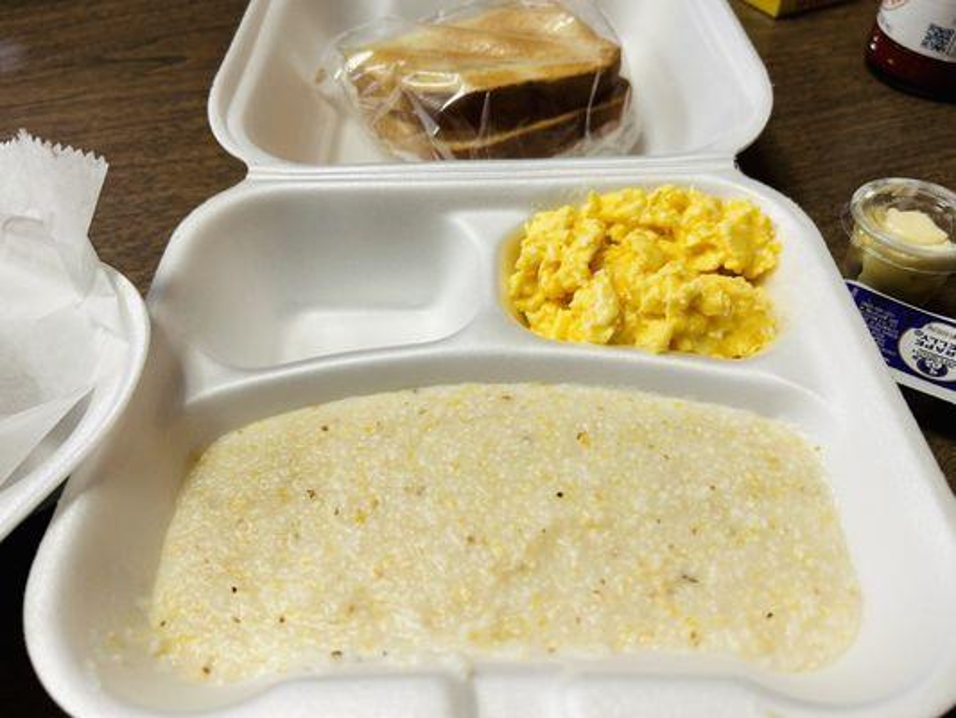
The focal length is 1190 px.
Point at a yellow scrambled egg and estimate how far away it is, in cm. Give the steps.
Location: (648, 271)
Edge pixels: (515, 268), (763, 275)
Span in pixels = sqrt((763 - 515)**2 + (275 - 268)**2) = 248 px
True span ~ 7.7 cm
Distance from the camera = focal length * true span / span in pixels = 1190 * 7.7 / 248 = 36.9 cm
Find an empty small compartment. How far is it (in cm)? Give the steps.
Location: (314, 279)
Edge pixels: (156, 282), (472, 271)
Span in pixels = sqrt((472 - 156)**2 + (282 - 271)**2) = 316 px
True span ~ 10.6 cm
Distance from the camera = focal length * true span / span in pixels = 1190 * 10.6 / 316 = 39.9 cm
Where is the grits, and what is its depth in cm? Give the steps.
Location: (501, 535)
Edge pixels: (167, 546), (840, 530)
Span in pixels = sqrt((840 - 167)**2 + (546 - 530)**2) = 673 px
True span ~ 18.1 cm
Distance from the camera = focal length * true span / span in pixels = 1190 * 18.1 / 673 = 32.0 cm
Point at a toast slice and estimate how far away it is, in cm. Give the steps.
Location: (512, 139)
Edge pixels: (390, 146), (619, 121)
Span in pixels = sqrt((619 - 390)**2 + (146 - 121)**2) = 230 px
True span ~ 8.7 cm
Distance from the camera = focal length * true span / span in pixels = 1190 * 8.7 / 230 = 45.0 cm
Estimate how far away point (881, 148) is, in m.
0.461
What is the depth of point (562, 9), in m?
0.483
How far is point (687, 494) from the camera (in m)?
0.329
